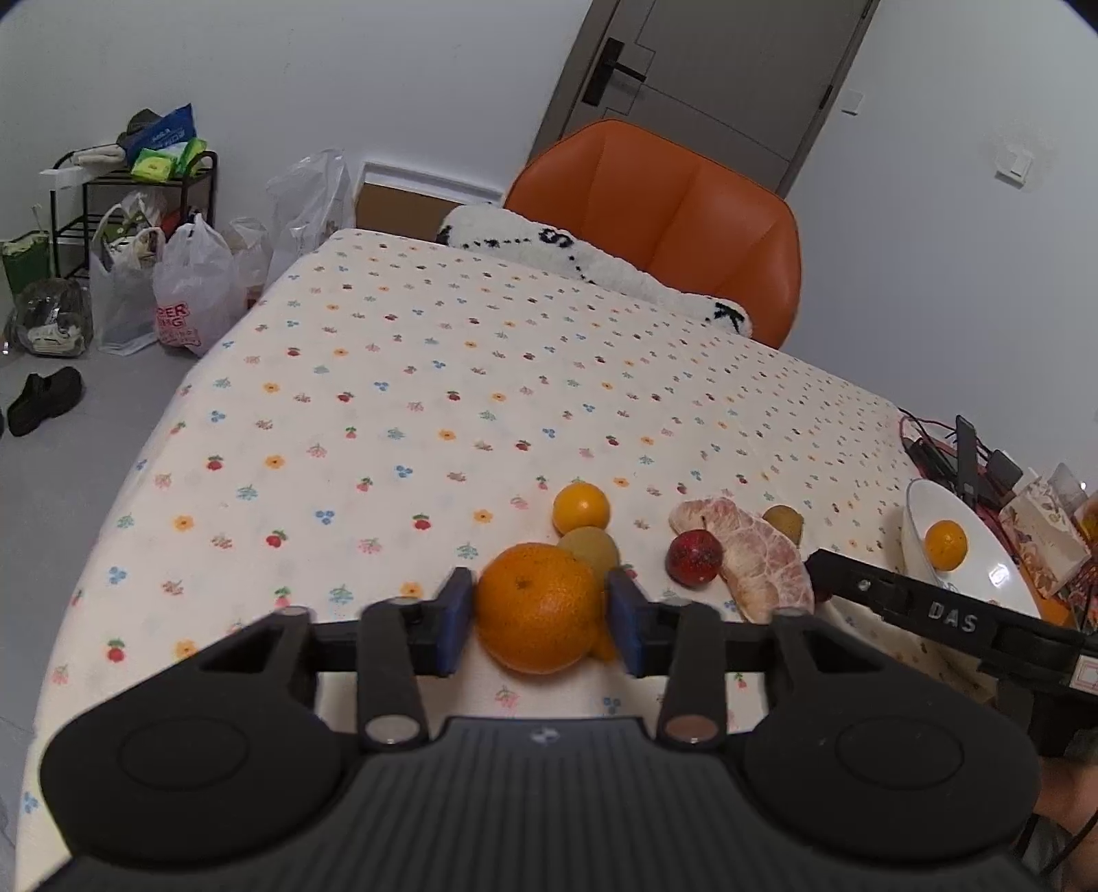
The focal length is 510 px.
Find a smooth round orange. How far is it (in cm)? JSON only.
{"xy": [539, 599], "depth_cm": 13.8}
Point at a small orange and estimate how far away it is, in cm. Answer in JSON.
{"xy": [947, 543], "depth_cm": 28.4}
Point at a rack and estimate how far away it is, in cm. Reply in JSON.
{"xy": [196, 175], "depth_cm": 109.4}
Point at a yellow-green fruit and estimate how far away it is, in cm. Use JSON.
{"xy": [585, 537], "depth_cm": 18.8}
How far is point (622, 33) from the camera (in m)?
1.11
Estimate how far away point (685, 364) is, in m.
0.39
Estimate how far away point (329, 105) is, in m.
1.17
